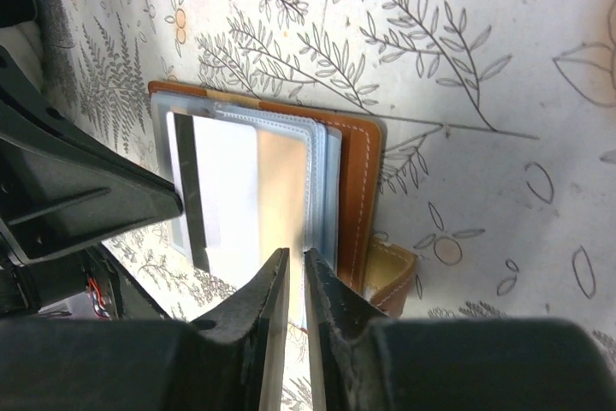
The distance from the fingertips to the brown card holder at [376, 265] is 1.3 inches.
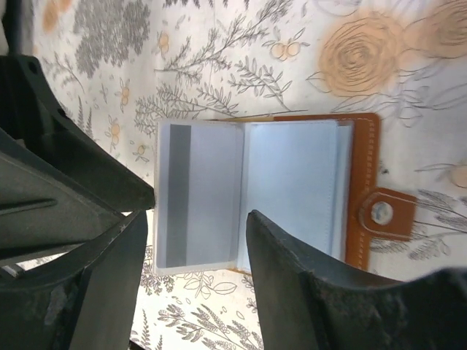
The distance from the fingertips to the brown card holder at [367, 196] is 3.5 inches.
